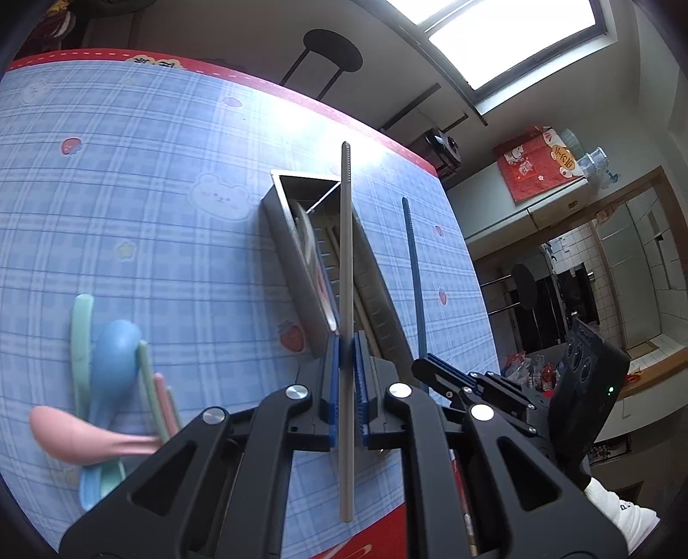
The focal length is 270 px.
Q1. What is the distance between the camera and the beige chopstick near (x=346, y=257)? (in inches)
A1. Roughly 5.1 inches from the viewpoint.

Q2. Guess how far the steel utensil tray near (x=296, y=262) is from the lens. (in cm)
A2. Roughly 23.2 centimetres.

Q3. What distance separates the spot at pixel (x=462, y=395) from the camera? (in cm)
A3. The depth is 16.2 centimetres.

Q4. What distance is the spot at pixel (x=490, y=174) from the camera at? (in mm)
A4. Roughly 1615 millimetres.

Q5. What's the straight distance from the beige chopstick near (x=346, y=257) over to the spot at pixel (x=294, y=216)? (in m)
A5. roughly 0.171 metres

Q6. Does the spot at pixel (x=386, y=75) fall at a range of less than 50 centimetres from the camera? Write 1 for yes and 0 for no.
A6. 0

